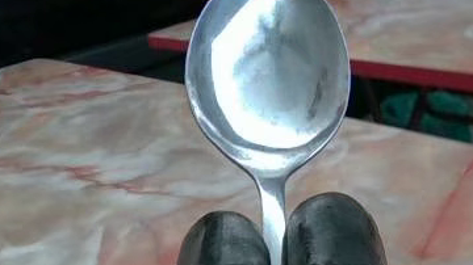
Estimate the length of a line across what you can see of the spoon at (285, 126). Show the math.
Actual span: about 3.2 cm
Edges: (223, 154), (347, 99)
Span in pixels = sqrt((347 - 223)^2 + (154 - 99)^2) = 136 px
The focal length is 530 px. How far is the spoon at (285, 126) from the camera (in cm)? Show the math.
Depth = focal length * actual span / span in pixels = 530 * 3.2 / 136 = 12.5 cm
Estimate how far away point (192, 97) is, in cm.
12.7
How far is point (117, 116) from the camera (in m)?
0.521
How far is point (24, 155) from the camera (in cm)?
46.4
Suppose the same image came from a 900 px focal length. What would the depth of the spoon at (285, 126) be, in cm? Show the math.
Depth = focal length * actual span / span in pixels = 900 * 3.2 / 136 = 21.2 cm
